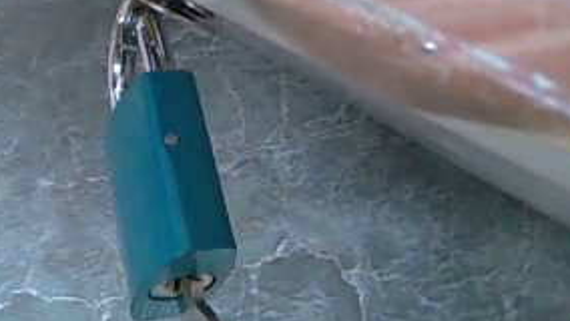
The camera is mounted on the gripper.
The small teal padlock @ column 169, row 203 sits 89mm from the camera.
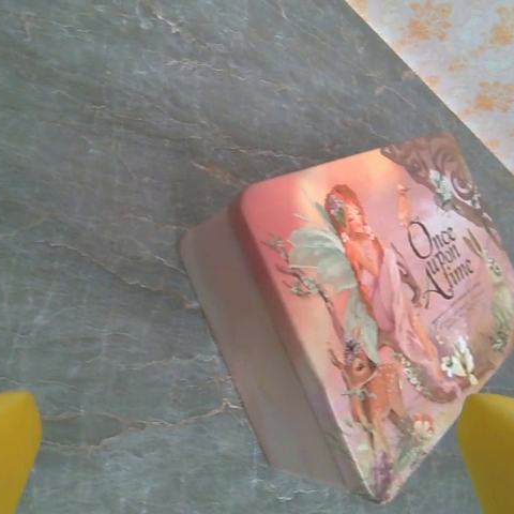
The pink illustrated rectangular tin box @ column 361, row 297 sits 240mm from the camera.
